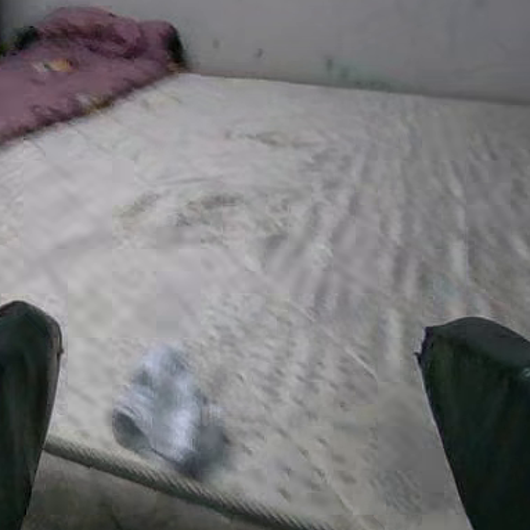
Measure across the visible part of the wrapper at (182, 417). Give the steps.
Real span ≈ 7.7 cm
Opposite edges: (128, 384), (227, 445)
Span in pixels = sqrt((227 - 128)^2 + (445 - 384)^2) = 116 px
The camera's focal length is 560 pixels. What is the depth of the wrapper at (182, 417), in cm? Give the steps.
Depth = focal length * real span / span in pixels = 560 * 7.7 / 116 = 37.2 cm
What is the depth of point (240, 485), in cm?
34.3
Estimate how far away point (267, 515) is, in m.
0.326
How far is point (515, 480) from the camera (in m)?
0.074
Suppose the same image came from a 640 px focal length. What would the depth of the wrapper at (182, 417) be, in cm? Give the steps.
Depth = focal length * real span / span in pixels = 640 * 7.7 / 116 = 42.5 cm
